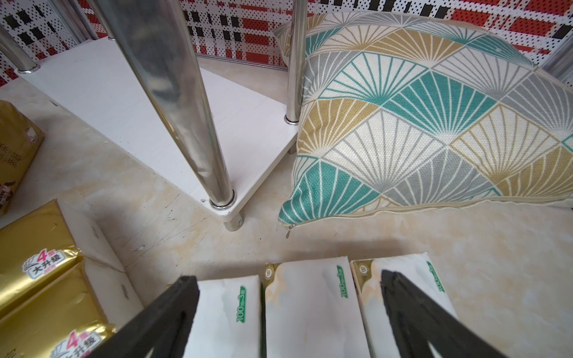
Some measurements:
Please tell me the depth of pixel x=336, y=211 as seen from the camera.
19.8 centimetres
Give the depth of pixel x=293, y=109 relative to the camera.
29.0 centimetres
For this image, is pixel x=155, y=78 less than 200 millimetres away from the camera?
yes
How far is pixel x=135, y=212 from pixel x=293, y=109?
26.7 centimetres
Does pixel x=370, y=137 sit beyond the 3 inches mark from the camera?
yes
